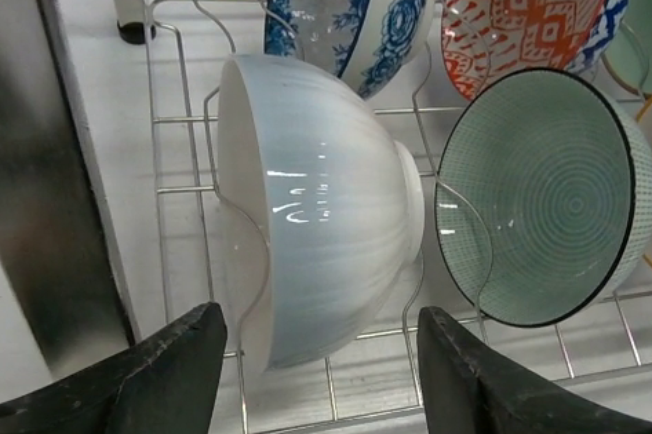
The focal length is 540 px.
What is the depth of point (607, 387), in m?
0.305
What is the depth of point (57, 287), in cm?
10.3
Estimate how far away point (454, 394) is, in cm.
9.9
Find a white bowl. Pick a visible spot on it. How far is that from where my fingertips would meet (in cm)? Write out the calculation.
Where the fingertips would meet: at (317, 318), depth ≈ 14.9 cm
White bowl: at (321, 204), depth ≈ 15.5 cm
Ahead = object depth − fingertip depth = 15.5 − 14.9 = 0.6 cm
Right of the fingertips ≈ 0.1 cm
Down from the fingertips ≈ -3.2 cm
Distance = √(ahead² + right² + down²) = √(0.6² + 0.1² + (-3.2)²) = 3.3 cm
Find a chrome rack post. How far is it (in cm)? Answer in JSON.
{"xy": [17, 130], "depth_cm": 8.4}
